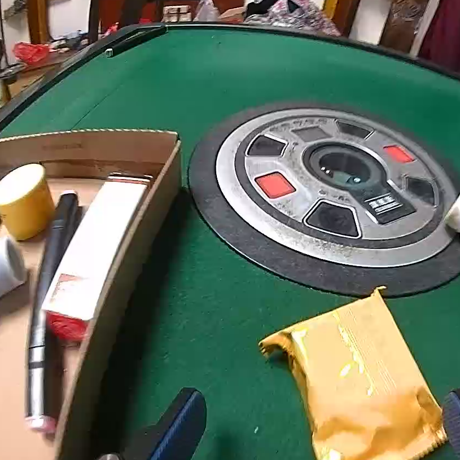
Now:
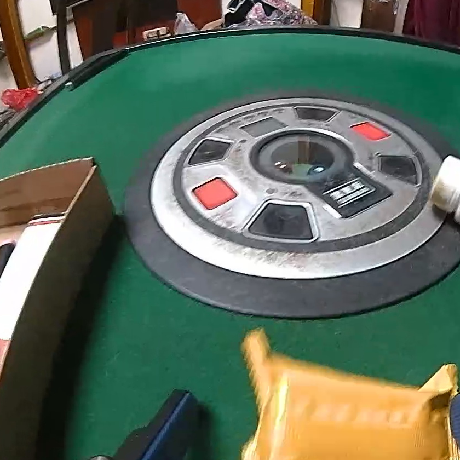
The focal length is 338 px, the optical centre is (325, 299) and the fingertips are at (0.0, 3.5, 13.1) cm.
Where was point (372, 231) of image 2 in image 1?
[400, 238]
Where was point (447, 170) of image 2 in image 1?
out of view
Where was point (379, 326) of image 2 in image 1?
[402, 309]
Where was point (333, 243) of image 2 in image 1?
[372, 242]
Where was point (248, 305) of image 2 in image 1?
[309, 280]
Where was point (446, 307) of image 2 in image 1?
[451, 303]
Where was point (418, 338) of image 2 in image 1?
[429, 324]
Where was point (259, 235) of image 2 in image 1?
[316, 226]
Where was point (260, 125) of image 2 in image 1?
[309, 131]
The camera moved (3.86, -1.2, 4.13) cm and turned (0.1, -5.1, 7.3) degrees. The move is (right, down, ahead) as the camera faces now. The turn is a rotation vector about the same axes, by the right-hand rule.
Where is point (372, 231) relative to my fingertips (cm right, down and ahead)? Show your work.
Match in image 1: (400, 238)
Lens distortion: small
With the camera's turn undone = (400, 238) rotated by (-0.1, 5.1, -7.3) degrees = (424, 226)
Shift in x = 424 − 372 = 52 px
Pixels from centre = 424 − 325 = 99 px
Depth = (focal length × move right − pixels from centre × move ahead) / shift = (338 × 3.86 − 99 × 4.13) / 52 = (1304.68 − 408.87) / 52 = 895.81 / 52 = 17.2 cm
Right of the camera = (x − centre x) × depth / focal length = (372 − 325) × 17.2 / 338 = 2.4 cm
Down from the camera = (y − centre y) × depth / focal length = (231 − 299) × 17.2 / 338 = -3.5 cm
From the fingertips = (right, down, depth) − fingertips = (2.4, -3.5, 17.2) − (0.0, 3.5, 13.1) = (2.4, -7.0, 4.1) cm
Between the fingers? no
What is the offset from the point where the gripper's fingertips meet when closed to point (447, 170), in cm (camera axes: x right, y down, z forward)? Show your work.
Match in image 1: out of view, so can't triangulate
Depth by eye ≈ 16.0 cm
Right of the camera ≈ 6.4 cm
Down from the camera ≈ -6.8 cm
From the fingertips = (right, down, depth) − fingertips = (6.4, -6.8, 16.0) − (0.0, 3.5, 13.1) = (6.4, -10.3, 2.9) cm
Between the fingers? no
